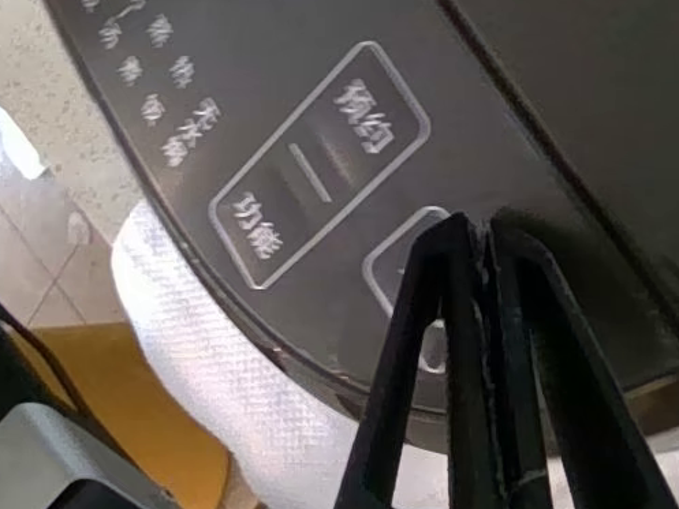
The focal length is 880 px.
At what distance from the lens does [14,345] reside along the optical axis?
1.507 feet

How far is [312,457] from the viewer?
0.370m

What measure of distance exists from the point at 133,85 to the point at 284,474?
0.797 feet

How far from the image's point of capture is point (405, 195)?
136 millimetres

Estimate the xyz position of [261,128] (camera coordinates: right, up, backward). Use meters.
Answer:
(-0.013, 0.022, -0.154)

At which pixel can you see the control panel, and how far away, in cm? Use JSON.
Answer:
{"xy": [284, 68], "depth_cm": 15.2}

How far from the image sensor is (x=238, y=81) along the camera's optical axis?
0.519 ft

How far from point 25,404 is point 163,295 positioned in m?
0.094

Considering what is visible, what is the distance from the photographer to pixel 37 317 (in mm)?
1685

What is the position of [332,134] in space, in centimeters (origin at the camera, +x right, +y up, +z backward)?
(-0.1, 2.0, -14.5)

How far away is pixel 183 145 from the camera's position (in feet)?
0.540

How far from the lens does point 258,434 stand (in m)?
0.385

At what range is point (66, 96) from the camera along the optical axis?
46.4 cm
